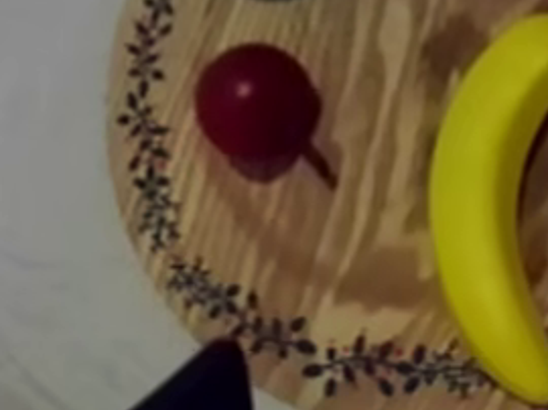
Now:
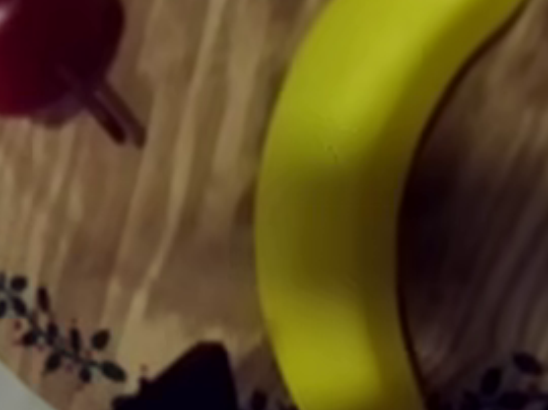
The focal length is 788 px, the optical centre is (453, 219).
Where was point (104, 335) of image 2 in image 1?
[301, 321]
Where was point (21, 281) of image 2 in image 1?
[235, 288]
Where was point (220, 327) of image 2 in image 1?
[389, 307]
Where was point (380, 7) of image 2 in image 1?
[499, 66]
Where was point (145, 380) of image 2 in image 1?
[332, 348]
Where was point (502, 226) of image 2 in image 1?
out of view
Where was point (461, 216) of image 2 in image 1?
out of view
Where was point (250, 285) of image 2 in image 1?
[414, 273]
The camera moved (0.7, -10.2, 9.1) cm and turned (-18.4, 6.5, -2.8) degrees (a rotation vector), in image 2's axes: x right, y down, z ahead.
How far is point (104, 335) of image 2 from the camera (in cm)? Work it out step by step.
Same point in image 1: (301, 321)
Lens distortion: too large to triangulate
Depth by eye ≈ 22.4 cm
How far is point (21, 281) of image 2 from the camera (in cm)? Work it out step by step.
Same point in image 1: (235, 288)
Lens distortion: too large to triangulate
Depth by eye ≈ 22.6 cm
